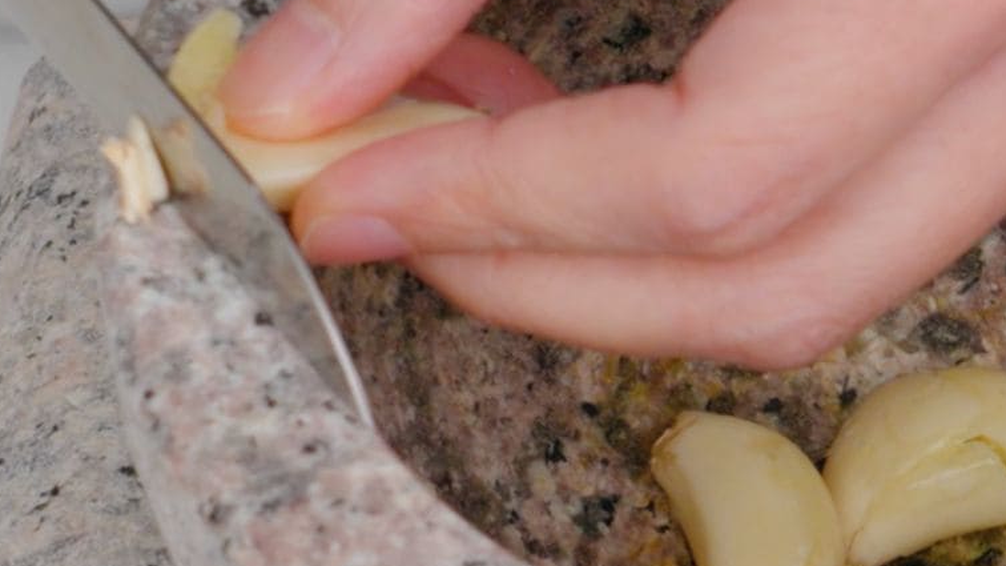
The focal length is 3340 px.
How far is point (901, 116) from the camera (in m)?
0.32
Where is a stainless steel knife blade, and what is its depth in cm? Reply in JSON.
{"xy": [99, 65], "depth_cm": 33.1}
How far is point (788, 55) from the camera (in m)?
0.31
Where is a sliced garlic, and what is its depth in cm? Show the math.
Pixel: (282, 156)
Endpoints: (167, 76), (474, 117)
Size in the image = sqrt((474 - 167)^2 + (117 - 76)^2) = 310 px
Actual size: about 3.1 cm
Distance from the camera = focal length * actual size / size in the image = 3340 * 3.1 / 310 = 33.4 cm
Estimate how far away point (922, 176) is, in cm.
33.1
